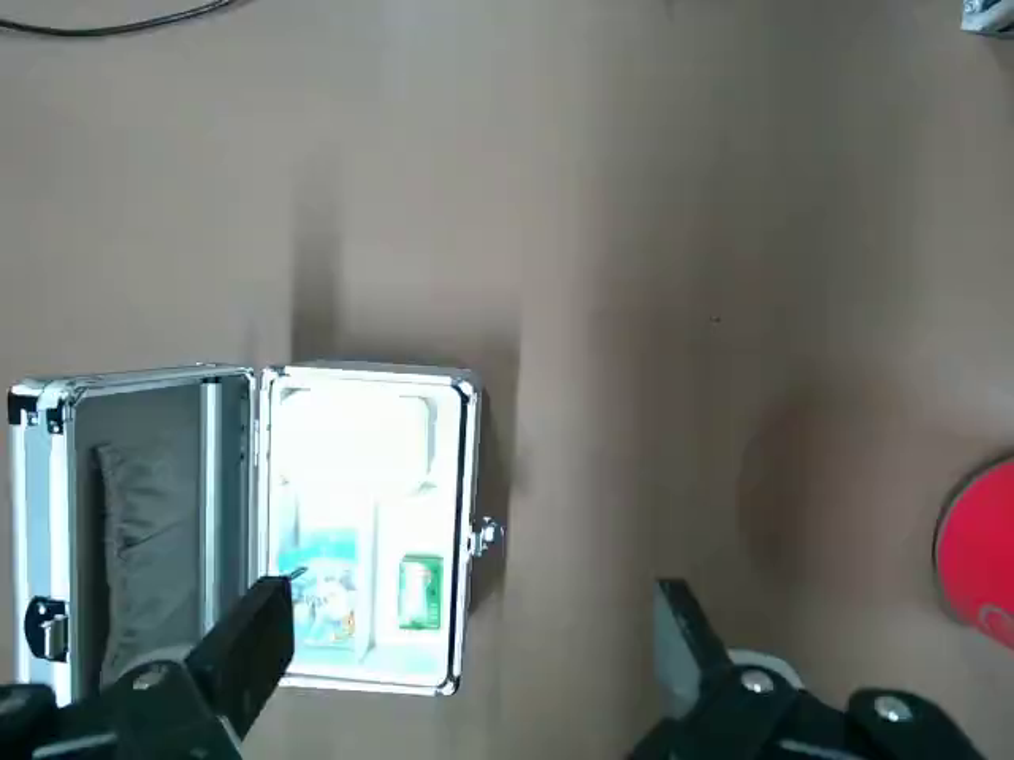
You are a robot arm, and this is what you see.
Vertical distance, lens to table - 57.4 cm.
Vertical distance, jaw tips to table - 42.4 cm.
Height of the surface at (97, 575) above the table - 23.6 cm.
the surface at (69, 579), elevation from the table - 28.0 cm.
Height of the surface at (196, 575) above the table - 14.4 cm.
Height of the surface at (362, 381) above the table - 11.4 cm.
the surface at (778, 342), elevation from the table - 0.0 cm.
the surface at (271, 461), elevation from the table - 11.5 cm.
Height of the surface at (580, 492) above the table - 0.0 cm.
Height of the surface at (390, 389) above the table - 11.3 cm.
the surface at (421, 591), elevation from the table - 9.7 cm.
